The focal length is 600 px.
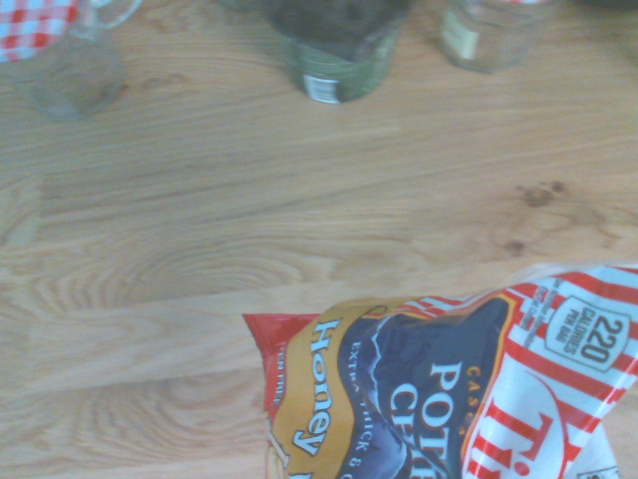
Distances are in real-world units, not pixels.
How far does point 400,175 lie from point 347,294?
3.51 inches

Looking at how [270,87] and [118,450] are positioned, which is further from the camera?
[270,87]

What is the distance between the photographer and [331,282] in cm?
39.1

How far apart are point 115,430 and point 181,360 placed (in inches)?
2.24

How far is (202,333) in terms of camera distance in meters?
0.388

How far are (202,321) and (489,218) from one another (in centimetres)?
19.8

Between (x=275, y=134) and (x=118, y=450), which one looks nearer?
(x=118, y=450)

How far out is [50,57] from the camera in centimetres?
37.2

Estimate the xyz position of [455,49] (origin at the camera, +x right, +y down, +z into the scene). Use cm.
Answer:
(9.3, -13.0, 41.4)

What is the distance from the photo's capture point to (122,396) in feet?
1.248

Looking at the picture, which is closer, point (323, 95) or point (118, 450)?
point (118, 450)

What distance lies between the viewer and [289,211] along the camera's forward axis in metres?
0.406

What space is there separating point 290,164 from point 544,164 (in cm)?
16.9

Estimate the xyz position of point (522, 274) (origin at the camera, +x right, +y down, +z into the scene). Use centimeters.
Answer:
(12.8, 2.1, 38.2)

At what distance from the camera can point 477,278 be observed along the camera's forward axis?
385 millimetres

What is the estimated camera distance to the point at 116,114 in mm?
435

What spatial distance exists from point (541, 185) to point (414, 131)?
0.091m

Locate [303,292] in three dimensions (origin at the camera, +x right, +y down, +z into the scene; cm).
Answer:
(-1.0, 3.4, 39.0)

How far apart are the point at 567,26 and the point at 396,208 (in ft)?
0.593

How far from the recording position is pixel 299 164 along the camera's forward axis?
41.5 cm

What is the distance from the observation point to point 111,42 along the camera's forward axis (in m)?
0.421
